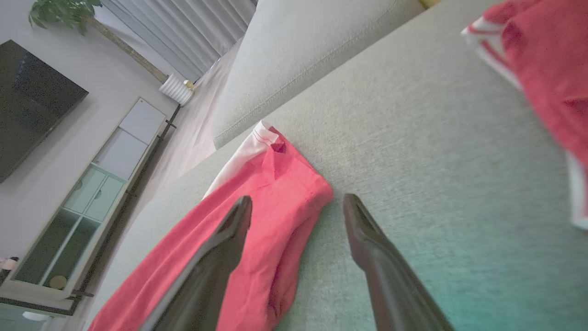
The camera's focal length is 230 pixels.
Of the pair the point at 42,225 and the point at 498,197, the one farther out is the point at 42,225.
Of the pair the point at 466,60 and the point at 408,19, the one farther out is the point at 408,19.
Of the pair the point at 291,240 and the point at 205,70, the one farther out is the point at 205,70.
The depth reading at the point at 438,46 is 0.18 m.
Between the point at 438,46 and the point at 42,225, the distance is 2.44 m.
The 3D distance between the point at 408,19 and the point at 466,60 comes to 0.31 m.
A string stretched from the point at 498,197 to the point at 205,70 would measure 4.31 m.
